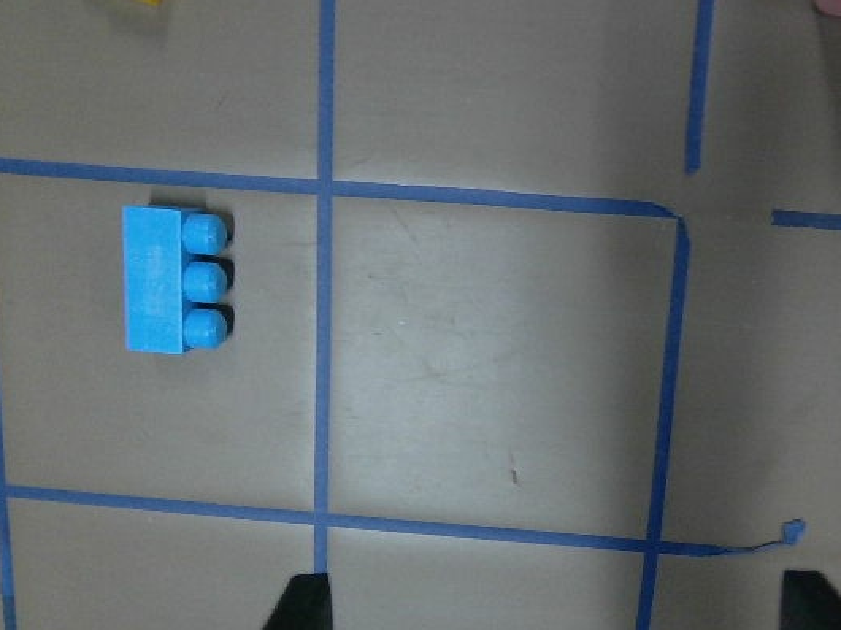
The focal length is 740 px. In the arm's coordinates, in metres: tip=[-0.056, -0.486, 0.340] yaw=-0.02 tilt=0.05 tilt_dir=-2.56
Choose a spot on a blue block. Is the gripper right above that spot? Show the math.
Blue block: at (172, 278)
Spot straight below the gripper: (544, 330)
Offset right in the picture ≈ -0.239 m
Offset up in the picture ≈ 0.042 m
Picture right, in the arm's axes = (cos(yaw), sin(yaw)) = (cos(-0.02), sin(-0.02)) = (1.000, -0.020)
Picture up, in the arm's axes = (-sin(yaw), cos(yaw)) = (0.020, 1.000)
Move = offset right × picture right + offset up × picture up = -0.239 × (1.000, -0.020) + 0.042 × (0.020, 1.000) = (-0.238, 0.047) m
New position = tip + move = (-0.056, -0.486) + (-0.238, 0.047) = (-0.294, -0.439) m
Distance to move = √((-0.238)² + 0.047²) = 0.243 m
Lined up (within 0.02 m)? 0.243 ≥ 0.02, so no
